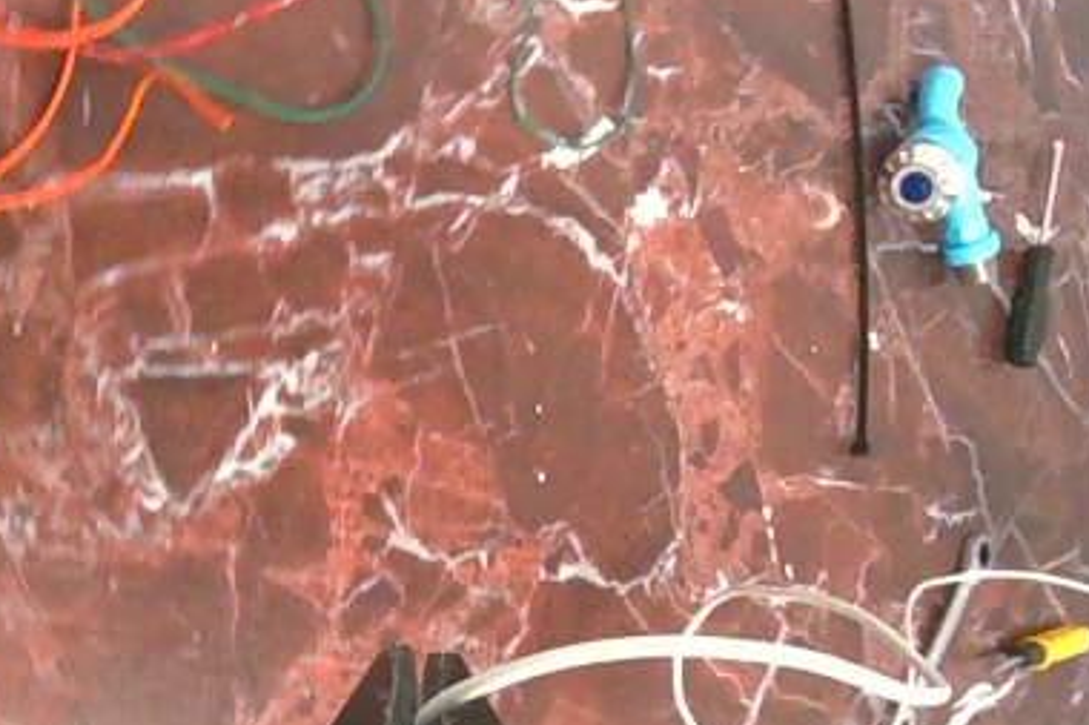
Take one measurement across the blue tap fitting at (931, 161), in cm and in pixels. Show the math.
Real size ≈ 9.1 cm
Endpoints: (917, 98), (957, 274)
Apparent size = sqrt((957 - 917)^2 + (274 - 98)^2) = 180 px
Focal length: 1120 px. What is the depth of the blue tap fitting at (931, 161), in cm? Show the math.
Distance = focal length * real size / apparent size = 1120 * 9.1 / 180 = 56.6 cm
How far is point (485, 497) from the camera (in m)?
0.40
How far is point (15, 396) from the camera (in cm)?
29.7
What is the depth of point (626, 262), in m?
0.44
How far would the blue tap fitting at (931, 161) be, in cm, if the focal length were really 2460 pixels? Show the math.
Distance = focal length * real size / apparent size = 2460 * 9.1 / 180 = 124.4 cm
